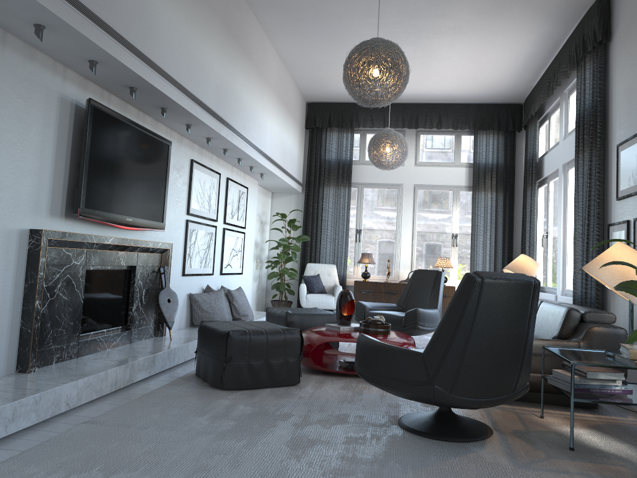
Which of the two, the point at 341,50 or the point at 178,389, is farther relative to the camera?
the point at 341,50

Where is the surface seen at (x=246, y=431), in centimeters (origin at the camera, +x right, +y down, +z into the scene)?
(-34, 102, 262)

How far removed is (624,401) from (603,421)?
650mm

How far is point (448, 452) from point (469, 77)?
18.4ft

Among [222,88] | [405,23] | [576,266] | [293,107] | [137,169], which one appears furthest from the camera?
[293,107]

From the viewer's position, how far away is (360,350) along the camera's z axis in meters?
2.92

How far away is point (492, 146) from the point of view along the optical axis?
26.3 feet

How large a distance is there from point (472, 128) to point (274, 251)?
350cm

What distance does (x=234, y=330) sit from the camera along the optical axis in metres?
3.46

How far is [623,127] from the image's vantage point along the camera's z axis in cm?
450

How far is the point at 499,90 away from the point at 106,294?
19.2 feet

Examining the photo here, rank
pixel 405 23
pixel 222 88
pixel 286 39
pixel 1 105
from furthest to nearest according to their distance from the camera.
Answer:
pixel 286 39
pixel 405 23
pixel 222 88
pixel 1 105

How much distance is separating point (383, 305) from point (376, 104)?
99.6 inches

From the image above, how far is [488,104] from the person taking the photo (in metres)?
8.05

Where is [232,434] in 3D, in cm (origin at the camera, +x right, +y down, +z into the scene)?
(-40, 101, 256)

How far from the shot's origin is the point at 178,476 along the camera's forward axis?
2026 millimetres

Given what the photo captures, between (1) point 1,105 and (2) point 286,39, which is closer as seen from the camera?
(1) point 1,105

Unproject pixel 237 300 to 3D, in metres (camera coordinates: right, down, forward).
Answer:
(-0.85, 0.88, 5.84)

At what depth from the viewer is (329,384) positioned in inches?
147

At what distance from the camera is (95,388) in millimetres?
2991

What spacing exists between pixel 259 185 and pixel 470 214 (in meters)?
3.12

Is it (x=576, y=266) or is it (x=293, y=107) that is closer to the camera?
(x=576, y=266)

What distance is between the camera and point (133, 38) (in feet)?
10.6
